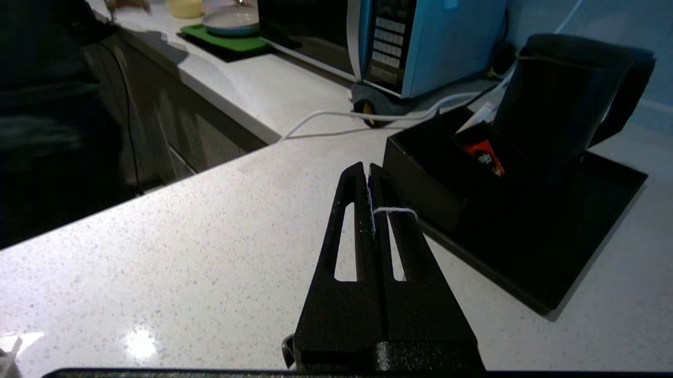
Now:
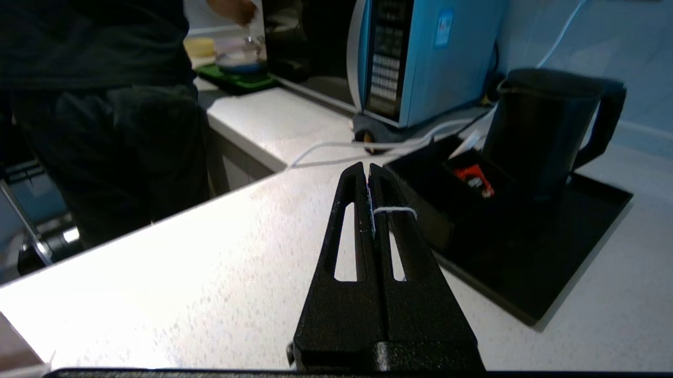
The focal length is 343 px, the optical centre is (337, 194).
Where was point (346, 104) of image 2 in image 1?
[345, 72]
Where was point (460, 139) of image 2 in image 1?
[471, 112]
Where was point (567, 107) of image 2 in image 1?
[593, 78]
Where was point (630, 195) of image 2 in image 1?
[644, 176]
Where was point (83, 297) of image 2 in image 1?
[53, 279]
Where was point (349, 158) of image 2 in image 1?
[347, 130]
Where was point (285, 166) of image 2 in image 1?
[279, 137]
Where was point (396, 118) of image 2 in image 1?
[399, 89]
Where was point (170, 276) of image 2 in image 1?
[152, 257]
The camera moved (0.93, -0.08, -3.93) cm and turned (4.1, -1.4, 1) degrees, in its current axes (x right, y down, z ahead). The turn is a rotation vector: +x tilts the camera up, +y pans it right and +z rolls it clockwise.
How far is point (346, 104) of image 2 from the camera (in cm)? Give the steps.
Same point in image 1: (345, 72)
Lens distortion: small
Corrected for the turn = (345, 72) rotated by (-4.1, 1.4, -1) degrees = (351, 99)
Parallax in x = 351 - 346 = 5 px, too small to triangulate
Estimated depth ≈ 76.4 cm
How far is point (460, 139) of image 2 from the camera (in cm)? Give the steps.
Same point in image 1: (471, 112)
Lens distortion: small
Corrected for the turn = (471, 112) rotated by (-4.1, 1.4, -1) degrees = (477, 135)
Parallax in x = 477 - 460 = 17 px
Pixels from centre = 477 - 337 = 140 px
Depth = (focal length · move right - pixels from centre · move ahead) / parallax = (343 · 0.93 - 140 · (-3.93)) / 17 = (318.99 - (-550.2)) / 17 = 869.19 / 17 = 51.1 cm
